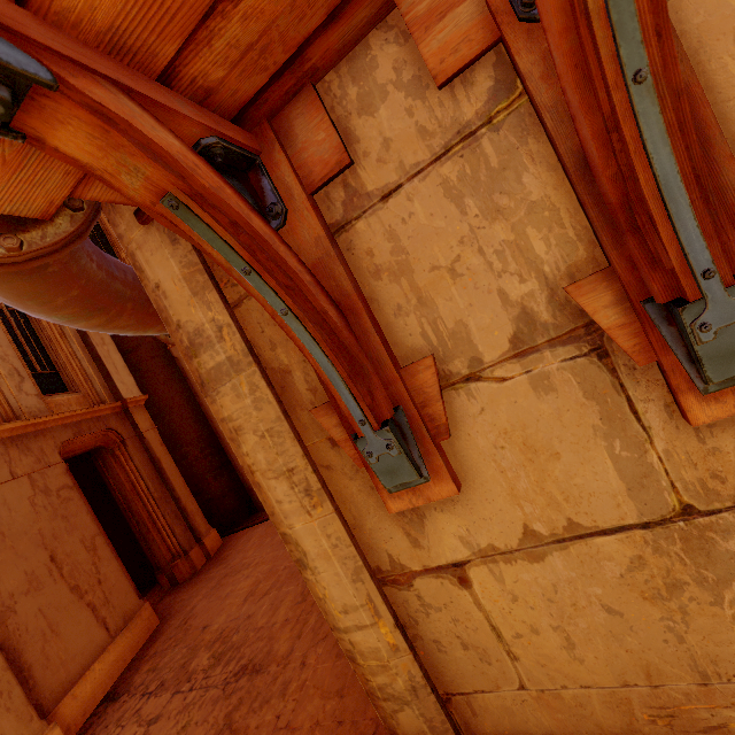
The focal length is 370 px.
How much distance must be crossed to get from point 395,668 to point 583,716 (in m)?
0.75

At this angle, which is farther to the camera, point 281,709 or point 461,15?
point 281,709

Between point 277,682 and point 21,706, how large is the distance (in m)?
3.50

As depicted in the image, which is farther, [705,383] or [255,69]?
[255,69]

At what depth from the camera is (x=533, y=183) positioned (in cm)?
111

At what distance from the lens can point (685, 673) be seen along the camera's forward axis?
1277 mm

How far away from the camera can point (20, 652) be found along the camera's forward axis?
5.07m

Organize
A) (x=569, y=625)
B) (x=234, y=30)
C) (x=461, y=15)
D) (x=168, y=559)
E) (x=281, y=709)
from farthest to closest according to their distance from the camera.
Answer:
1. (x=168, y=559)
2. (x=281, y=709)
3. (x=569, y=625)
4. (x=461, y=15)
5. (x=234, y=30)

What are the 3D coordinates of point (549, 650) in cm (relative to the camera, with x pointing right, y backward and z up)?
(71, -144, -111)

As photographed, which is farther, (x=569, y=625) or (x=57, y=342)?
(x=57, y=342)

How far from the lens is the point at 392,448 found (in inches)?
51.8

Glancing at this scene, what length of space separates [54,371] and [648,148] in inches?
435

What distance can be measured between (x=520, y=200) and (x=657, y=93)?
384mm

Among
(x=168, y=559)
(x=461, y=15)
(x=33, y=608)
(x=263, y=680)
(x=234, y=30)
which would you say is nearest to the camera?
(x=234, y=30)

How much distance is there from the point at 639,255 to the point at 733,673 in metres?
1.43

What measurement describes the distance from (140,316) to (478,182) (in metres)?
2.43

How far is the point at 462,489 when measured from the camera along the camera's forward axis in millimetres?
1420

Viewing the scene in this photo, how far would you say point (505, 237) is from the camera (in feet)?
3.83

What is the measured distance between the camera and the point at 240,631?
5555 millimetres

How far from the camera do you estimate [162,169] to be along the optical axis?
0.90 metres

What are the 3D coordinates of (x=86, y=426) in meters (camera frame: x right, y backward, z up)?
(-6.17, -8.08, -1.30)

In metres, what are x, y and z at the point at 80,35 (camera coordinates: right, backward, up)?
(-0.62, -0.80, 0.72)

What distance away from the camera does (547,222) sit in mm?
1119
